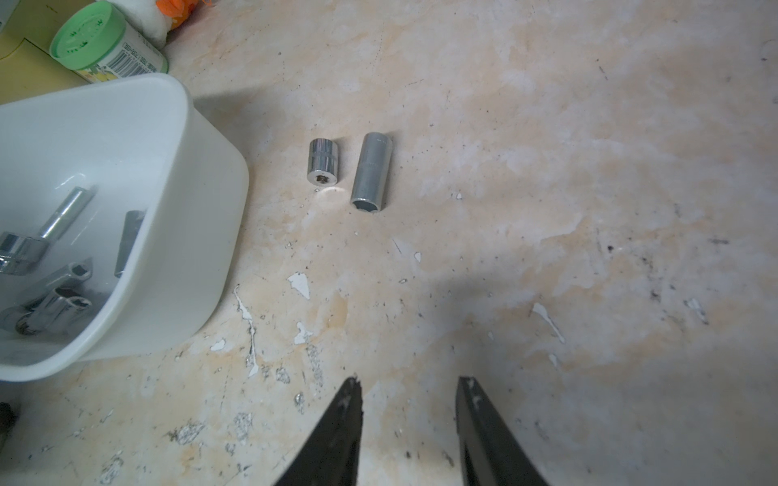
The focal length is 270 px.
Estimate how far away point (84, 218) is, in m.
0.236
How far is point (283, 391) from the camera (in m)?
0.157
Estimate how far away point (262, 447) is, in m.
0.150
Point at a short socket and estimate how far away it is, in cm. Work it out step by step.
Location: (322, 150)
Edges: (308, 161), (338, 163)
Span in pixels = √((338 − 308)² + (163 − 161)²) = 30 px
Real span ≈ 1.9 cm
Distance = focal length × real span / span in pixels = 270 × 1.9 / 30 = 17.1 cm
